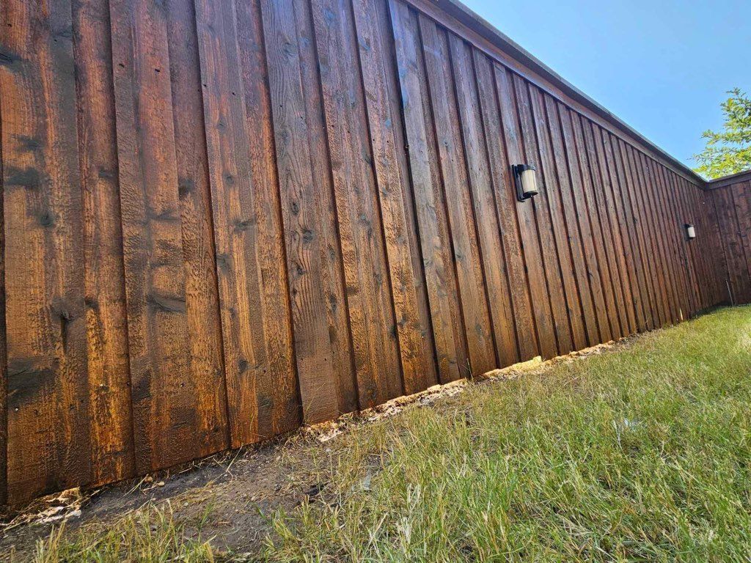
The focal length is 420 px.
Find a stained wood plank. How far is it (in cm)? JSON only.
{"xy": [458, 199], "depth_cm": 207.0}
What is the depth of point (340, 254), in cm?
159.9
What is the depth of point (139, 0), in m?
1.302
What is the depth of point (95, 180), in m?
1.190
